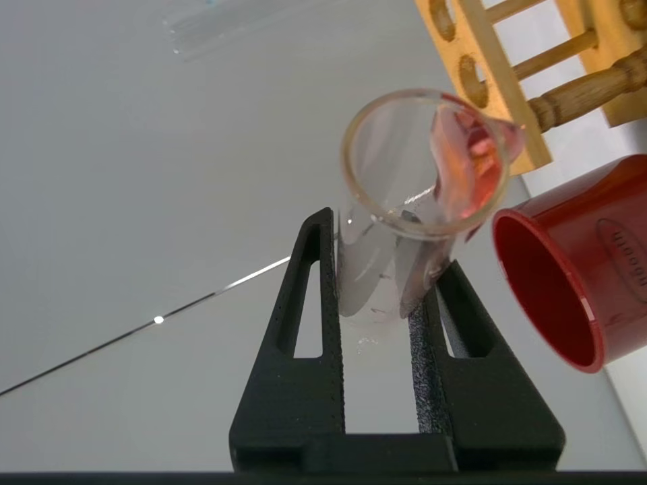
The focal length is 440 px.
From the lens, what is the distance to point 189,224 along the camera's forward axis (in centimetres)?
39.5

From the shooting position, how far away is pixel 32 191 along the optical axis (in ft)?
1.29

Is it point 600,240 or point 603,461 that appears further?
point 603,461

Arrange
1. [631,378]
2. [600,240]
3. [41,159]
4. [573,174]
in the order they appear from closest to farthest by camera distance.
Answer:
[600,240] → [573,174] → [631,378] → [41,159]

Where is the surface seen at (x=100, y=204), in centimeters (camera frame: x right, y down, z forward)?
(-20.2, -3.5, 39.5)

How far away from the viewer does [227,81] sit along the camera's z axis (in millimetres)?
382

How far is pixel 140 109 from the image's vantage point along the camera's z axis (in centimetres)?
38.6

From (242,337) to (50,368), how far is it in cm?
18.6

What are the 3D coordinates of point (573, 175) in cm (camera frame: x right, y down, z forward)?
(17.7, -4.7, 30.2)

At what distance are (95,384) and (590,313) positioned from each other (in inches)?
16.35

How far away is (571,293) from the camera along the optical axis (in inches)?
9.08

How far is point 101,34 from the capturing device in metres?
0.38

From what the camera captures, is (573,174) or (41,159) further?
(41,159)

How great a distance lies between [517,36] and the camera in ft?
0.94

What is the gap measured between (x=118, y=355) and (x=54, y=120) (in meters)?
0.22

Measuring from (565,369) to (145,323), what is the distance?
0.39 m

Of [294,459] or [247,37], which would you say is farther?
[247,37]

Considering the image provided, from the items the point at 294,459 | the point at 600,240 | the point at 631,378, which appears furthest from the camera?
the point at 631,378

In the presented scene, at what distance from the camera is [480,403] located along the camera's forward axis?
0.07 metres

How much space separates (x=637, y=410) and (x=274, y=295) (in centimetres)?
33.7

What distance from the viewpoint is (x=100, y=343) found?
1.336 ft

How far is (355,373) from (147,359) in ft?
0.64

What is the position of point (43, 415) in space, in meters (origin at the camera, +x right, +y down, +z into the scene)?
(-0.265, 0.164, 0.414)
